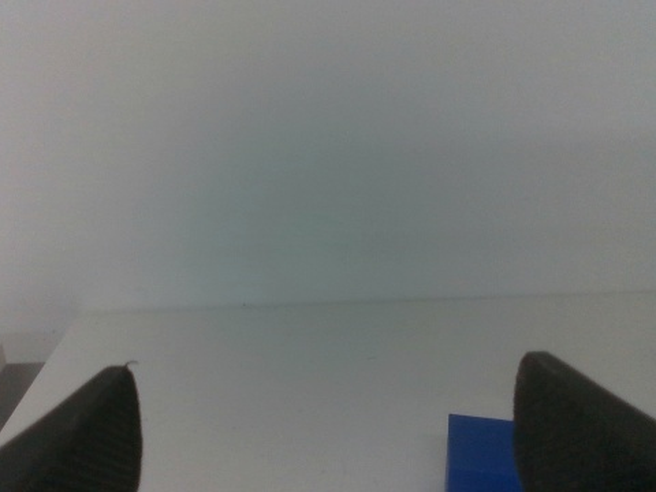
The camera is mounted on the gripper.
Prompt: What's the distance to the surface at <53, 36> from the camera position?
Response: approximately 54.3 cm

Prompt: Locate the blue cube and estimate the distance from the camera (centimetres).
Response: <480, 451>, 35.7 cm

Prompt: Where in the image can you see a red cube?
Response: I don't see a red cube.

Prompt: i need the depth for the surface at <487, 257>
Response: approximately 65.1 cm

